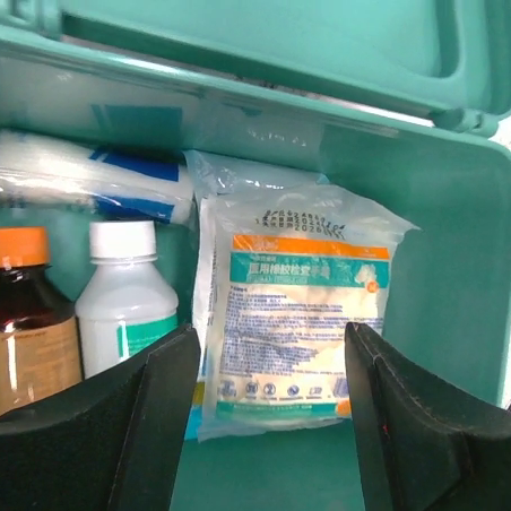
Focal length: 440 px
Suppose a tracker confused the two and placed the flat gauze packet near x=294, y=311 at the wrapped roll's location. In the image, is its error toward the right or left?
left
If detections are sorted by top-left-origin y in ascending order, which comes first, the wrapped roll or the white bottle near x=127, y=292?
the wrapped roll
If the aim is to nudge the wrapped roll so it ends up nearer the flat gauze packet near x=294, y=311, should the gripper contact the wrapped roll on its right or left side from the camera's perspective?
left
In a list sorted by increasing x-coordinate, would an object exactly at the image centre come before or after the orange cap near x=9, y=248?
after
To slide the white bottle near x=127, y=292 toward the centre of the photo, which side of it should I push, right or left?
left
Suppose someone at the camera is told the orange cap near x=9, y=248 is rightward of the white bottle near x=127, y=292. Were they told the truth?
no
